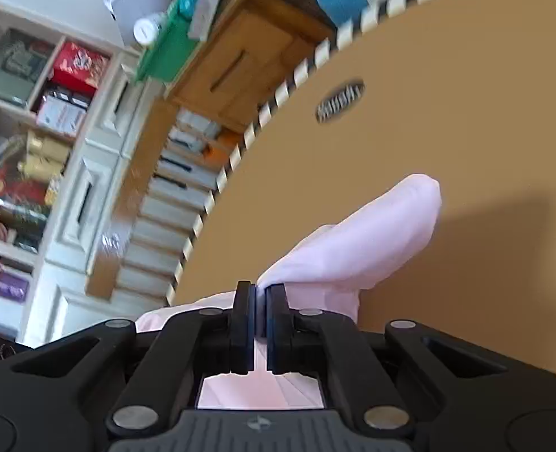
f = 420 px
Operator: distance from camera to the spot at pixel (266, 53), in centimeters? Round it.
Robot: around 89 cm
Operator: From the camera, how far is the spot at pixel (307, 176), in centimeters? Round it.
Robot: around 44 cm
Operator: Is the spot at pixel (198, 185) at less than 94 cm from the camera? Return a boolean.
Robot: false
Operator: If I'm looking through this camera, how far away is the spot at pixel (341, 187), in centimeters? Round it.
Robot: around 39 cm
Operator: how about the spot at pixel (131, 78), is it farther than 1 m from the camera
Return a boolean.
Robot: true
